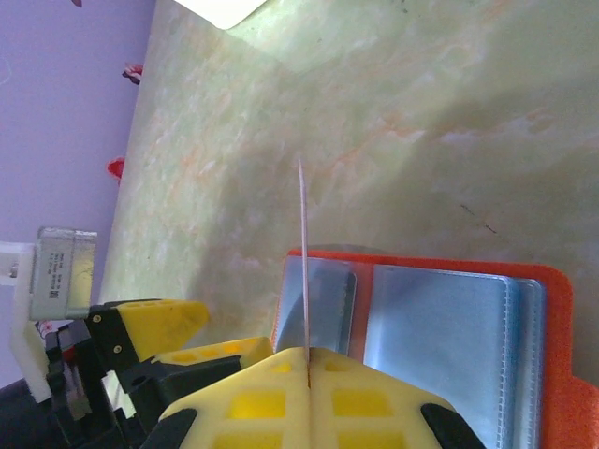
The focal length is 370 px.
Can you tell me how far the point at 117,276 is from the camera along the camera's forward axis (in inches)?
19.19

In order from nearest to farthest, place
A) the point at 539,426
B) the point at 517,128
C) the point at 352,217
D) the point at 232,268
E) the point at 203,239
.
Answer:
the point at 539,426 < the point at 517,128 < the point at 352,217 < the point at 232,268 < the point at 203,239

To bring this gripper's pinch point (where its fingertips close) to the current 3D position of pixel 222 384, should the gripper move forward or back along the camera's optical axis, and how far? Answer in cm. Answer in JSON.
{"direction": "back", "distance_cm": 2.0}

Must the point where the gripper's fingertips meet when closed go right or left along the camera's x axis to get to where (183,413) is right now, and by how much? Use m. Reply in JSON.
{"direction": "left", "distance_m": 0.022}

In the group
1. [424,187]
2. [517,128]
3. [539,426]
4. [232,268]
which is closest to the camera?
[539,426]

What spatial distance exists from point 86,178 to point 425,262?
0.624m

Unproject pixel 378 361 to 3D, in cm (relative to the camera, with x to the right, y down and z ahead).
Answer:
(3.1, 5.5, 14.5)

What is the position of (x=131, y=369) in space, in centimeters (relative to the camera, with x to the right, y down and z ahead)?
(-7.5, 6.3, 15.8)

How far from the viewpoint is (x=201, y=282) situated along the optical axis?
11.91 inches

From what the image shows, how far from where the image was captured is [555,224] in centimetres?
12.1

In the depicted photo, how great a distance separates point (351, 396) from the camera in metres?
0.071

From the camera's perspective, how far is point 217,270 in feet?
0.938

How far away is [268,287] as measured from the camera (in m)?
0.234

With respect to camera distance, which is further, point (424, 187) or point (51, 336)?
point (51, 336)

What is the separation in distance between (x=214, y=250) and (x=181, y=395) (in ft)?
0.514

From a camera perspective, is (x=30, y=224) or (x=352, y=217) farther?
(x=30, y=224)

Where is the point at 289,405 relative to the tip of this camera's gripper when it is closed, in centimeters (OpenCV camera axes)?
(-0.4, -0.4, -2.7)

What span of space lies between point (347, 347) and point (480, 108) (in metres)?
0.116

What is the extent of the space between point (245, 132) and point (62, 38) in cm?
50.6

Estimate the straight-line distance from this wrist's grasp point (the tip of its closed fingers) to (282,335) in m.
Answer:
0.111

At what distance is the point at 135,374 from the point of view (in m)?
0.153

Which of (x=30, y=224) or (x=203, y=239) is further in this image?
(x=30, y=224)

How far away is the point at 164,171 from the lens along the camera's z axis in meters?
0.417

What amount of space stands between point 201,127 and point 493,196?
11.53 inches

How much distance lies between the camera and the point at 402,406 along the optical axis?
64 mm

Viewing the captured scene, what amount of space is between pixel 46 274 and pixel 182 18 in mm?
421

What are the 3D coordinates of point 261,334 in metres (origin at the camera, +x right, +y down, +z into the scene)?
(-0.026, 0.069, 0.230)
